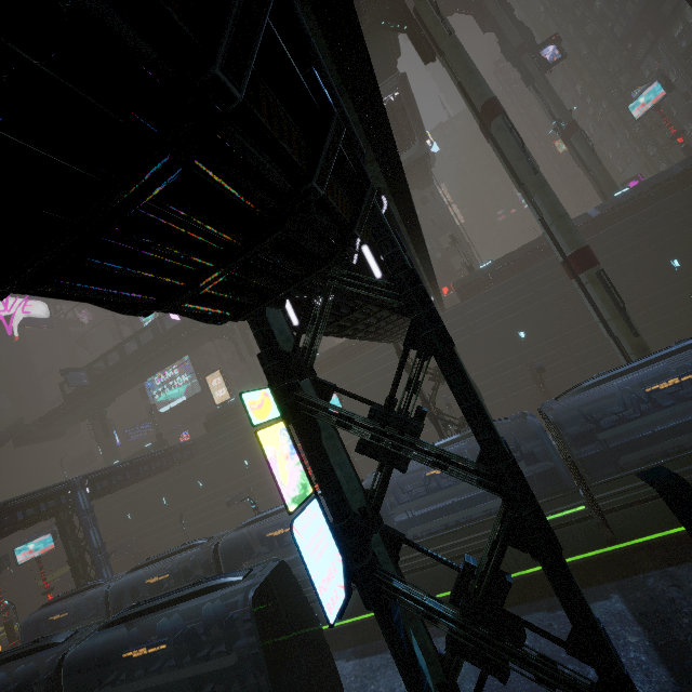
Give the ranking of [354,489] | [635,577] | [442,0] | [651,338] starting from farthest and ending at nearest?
[442,0] > [651,338] > [635,577] > [354,489]

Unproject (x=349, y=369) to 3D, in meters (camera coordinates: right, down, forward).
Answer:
(0.37, 2.26, 33.59)

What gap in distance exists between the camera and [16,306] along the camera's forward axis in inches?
2498

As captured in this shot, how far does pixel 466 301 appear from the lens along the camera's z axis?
30.4m

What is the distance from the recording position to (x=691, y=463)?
11422 mm

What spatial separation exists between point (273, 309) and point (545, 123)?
284 ft

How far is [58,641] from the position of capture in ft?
40.8

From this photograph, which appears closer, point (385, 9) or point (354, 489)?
point (354, 489)

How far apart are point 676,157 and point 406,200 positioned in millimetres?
61673

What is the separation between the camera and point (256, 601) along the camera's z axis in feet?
30.8

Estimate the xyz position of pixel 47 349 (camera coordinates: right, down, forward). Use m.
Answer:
(-59.57, 0.75, 68.94)

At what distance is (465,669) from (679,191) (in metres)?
33.9

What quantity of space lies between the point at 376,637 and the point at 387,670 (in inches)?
80.5

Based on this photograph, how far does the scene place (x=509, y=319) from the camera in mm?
29297

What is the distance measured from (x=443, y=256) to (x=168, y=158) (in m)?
41.6

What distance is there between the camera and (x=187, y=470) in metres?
39.6

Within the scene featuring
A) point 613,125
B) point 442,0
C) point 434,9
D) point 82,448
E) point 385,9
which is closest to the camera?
point 434,9

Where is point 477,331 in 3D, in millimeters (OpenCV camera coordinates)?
(11450, -1272, 30156)

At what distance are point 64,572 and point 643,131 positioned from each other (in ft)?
312

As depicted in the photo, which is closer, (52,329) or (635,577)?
(635,577)

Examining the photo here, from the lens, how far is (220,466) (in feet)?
126

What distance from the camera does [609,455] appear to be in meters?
13.5

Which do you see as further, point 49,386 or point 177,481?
point 49,386
